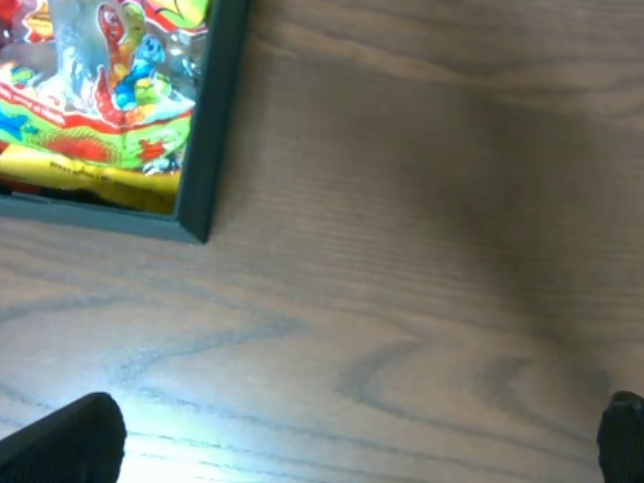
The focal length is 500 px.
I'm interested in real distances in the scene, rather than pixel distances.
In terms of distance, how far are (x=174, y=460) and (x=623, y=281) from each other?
0.325 meters

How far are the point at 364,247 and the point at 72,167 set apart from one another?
18.0cm

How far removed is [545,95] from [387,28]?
0.126 meters

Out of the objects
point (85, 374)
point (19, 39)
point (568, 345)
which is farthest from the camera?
point (568, 345)

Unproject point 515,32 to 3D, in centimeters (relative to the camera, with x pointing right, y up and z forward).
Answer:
(14.5, 15.6, 36.3)

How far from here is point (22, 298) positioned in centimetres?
31.3

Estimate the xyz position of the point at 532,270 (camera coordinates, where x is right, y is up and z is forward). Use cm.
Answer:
(14.7, -2.0, 33.7)

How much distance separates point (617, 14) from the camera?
372 millimetres

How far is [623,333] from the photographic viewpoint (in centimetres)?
33.5

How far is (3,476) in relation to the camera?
0.230 ft

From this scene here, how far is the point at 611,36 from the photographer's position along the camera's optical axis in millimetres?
369

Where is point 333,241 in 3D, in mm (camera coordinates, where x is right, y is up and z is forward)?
(8, 0, 331)

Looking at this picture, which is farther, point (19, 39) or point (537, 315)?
point (537, 315)

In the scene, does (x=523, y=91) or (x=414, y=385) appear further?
(x=523, y=91)

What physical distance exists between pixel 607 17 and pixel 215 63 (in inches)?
11.95

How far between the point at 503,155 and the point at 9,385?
0.351 metres

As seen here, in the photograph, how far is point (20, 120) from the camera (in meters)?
0.272

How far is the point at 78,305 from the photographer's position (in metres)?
0.315

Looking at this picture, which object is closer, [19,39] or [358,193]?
[19,39]

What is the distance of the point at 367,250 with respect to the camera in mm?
332

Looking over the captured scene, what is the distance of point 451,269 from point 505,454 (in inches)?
5.03

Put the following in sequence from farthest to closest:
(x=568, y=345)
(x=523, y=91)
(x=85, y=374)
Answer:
1. (x=523, y=91)
2. (x=568, y=345)
3. (x=85, y=374)

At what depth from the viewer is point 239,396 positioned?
0.313m
